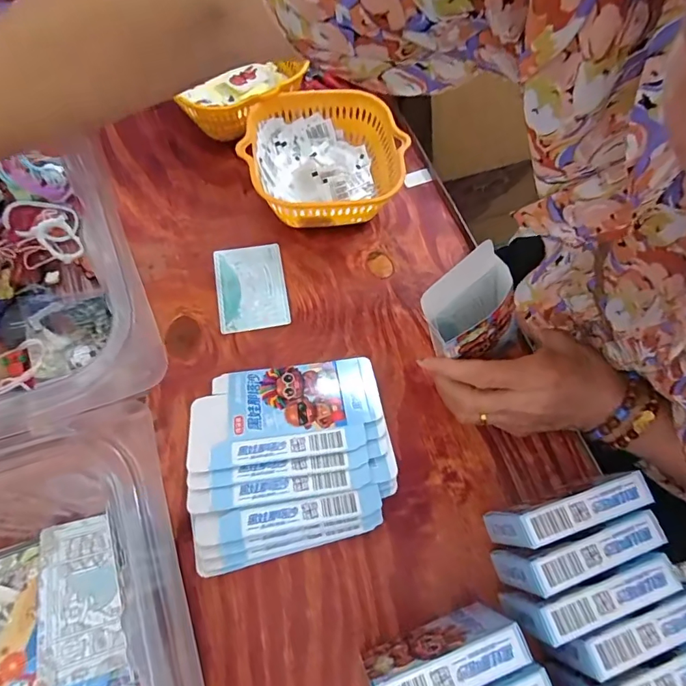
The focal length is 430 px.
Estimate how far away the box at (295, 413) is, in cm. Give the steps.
Edges: (189, 428), (380, 397)
True span ≈ 15.4 cm
Apparent span = √((380 - 189)² + (428 - 397)²) = 193 px
Depth = focal length × true span / apparent span = 430 × 15.4 / 193 = 34.3 cm
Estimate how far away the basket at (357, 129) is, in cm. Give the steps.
Edges: (235, 146), (410, 145)
True span ≈ 16.8 cm
Apparent span = √((410 - 235)² + (146 - 145)²) = 175 px
Depth = focal length × true span / apparent span = 430 × 16.8 / 175 = 41.3 cm
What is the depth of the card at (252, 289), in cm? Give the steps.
Edges: (245, 247), (255, 330)
True span ≈ 7.7 cm
Apparent span = √((255 - 245)² + (330 - 247)²) = 84 px
Depth = focal length × true span / apparent span = 430 × 7.7 / 84 = 39.4 cm
